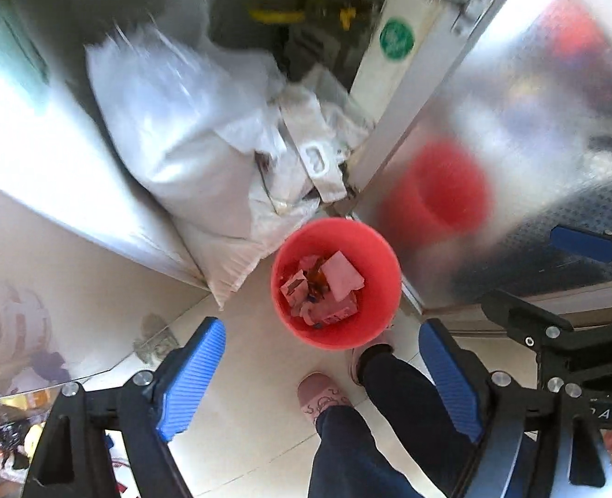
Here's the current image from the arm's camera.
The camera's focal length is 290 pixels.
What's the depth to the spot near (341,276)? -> ~23.8in
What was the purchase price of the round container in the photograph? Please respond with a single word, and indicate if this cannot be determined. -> Indeterminable
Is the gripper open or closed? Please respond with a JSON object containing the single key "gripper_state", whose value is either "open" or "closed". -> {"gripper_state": "open"}
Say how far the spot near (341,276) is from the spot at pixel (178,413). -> ~21.4in
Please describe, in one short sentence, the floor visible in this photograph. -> The floor is covered with pale, smooth tiles.
